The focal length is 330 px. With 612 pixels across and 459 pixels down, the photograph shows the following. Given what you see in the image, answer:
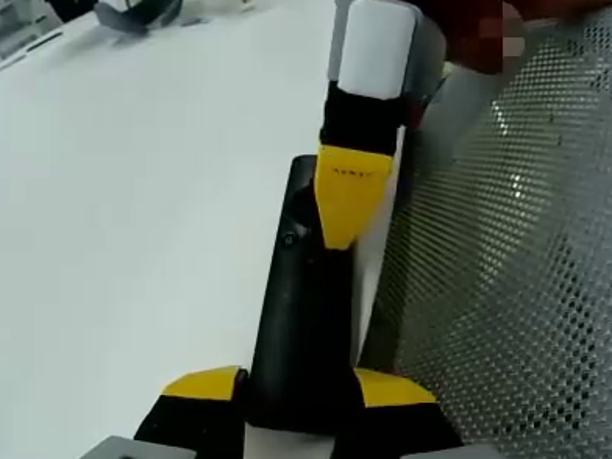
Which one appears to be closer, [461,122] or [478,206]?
[478,206]

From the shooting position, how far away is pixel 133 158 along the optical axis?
227mm

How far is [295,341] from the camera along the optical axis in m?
0.116

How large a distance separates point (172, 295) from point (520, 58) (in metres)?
0.232

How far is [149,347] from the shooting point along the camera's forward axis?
0.137m

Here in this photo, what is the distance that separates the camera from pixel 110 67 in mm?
365

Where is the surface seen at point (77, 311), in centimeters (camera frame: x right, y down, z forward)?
(-12.3, 4.7, 14.5)

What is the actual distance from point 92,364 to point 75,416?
1.15 inches

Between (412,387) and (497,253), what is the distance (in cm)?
7.7

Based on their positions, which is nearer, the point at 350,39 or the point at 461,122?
the point at 350,39

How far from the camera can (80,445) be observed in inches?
3.93

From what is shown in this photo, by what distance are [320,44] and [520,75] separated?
29.4cm

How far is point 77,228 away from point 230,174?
0.369 feet

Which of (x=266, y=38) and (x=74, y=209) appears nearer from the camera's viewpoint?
(x=74, y=209)

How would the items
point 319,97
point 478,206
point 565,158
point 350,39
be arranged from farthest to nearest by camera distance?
1. point 319,97
2. point 478,206
3. point 565,158
4. point 350,39

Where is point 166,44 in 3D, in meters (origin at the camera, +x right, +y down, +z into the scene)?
(-0.210, -0.273, 0.406)

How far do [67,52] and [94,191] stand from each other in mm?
539

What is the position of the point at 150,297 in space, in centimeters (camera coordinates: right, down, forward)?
(-7.9, 3.6, 15.4)

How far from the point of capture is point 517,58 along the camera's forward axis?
144 millimetres

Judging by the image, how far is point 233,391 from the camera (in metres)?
0.091

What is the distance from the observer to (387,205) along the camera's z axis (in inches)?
7.58

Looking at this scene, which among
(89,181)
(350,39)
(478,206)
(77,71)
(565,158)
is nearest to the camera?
(350,39)

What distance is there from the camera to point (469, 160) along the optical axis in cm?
16.8
